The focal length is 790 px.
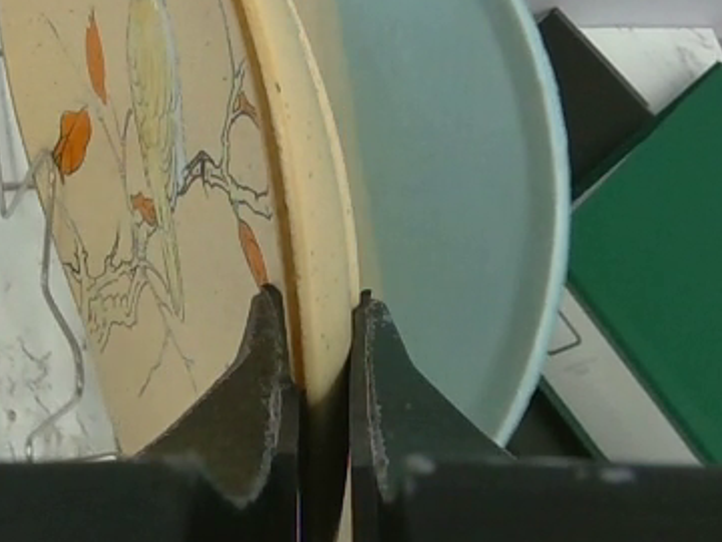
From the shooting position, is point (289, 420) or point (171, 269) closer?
point (289, 420)

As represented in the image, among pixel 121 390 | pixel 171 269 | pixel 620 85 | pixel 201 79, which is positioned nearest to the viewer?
pixel 201 79

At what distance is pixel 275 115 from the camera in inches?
4.17

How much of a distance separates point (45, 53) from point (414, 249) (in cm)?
11.9

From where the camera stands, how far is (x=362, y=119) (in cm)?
21.5

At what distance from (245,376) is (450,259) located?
0.10 meters

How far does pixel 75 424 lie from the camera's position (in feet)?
1.00

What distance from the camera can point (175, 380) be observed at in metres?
0.20

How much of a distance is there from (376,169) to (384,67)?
28 millimetres

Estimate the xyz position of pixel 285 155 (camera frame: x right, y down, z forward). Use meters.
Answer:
(-0.010, -0.016, 0.106)

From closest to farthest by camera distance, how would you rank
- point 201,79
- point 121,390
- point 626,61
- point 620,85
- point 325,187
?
point 325,187 → point 201,79 → point 121,390 → point 620,85 → point 626,61

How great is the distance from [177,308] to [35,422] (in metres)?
0.14

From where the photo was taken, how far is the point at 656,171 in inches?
16.06

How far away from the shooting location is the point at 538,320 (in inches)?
6.85

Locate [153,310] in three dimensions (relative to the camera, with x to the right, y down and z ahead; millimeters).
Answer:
(-53, 10, 202)

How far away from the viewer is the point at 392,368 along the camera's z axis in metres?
0.11

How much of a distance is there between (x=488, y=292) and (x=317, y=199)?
0.09 meters

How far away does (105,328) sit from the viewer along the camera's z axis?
0.23 metres

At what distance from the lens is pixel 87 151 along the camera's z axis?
215mm

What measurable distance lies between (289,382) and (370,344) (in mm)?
17

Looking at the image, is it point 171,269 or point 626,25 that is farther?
point 626,25

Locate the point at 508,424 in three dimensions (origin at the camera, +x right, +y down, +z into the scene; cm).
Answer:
(3.3, 3.4, 18.1)

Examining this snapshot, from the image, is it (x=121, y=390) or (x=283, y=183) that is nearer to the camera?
(x=283, y=183)
